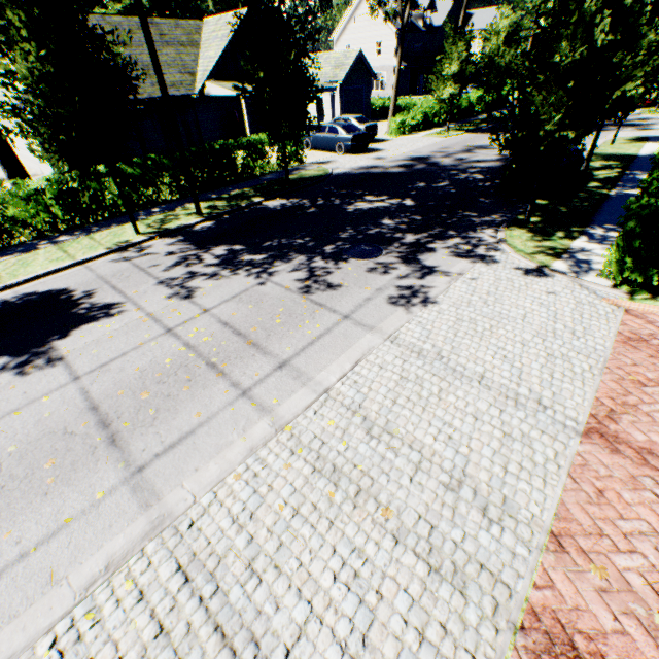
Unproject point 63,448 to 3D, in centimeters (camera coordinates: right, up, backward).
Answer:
(-390, -174, -482)

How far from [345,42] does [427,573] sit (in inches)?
2348

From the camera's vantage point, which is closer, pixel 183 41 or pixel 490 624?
pixel 490 624

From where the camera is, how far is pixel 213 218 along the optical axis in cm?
1251

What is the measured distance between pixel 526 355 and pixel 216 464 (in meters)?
5.38

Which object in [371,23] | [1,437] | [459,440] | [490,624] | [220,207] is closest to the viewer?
[490,624]

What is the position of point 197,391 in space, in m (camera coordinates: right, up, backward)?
(-2.23, -1.05, -5.56)

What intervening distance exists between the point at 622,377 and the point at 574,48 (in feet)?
23.2

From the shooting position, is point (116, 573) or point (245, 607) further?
point (116, 573)

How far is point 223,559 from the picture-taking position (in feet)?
11.8

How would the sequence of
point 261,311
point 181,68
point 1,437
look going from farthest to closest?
point 181,68 → point 261,311 → point 1,437

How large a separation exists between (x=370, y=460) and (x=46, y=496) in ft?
13.8

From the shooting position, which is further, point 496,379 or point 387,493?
point 496,379

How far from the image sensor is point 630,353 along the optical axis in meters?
5.74

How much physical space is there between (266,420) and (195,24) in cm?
3286

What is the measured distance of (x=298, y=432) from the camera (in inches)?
190

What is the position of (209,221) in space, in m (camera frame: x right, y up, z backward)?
(-4.49, 4.03, -12.34)

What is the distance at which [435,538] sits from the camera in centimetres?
366

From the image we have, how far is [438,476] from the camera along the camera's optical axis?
4191 millimetres

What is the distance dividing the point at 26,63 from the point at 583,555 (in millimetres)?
13803

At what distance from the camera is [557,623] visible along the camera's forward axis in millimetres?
3055

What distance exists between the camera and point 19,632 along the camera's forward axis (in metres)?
3.20

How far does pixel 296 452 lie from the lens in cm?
457
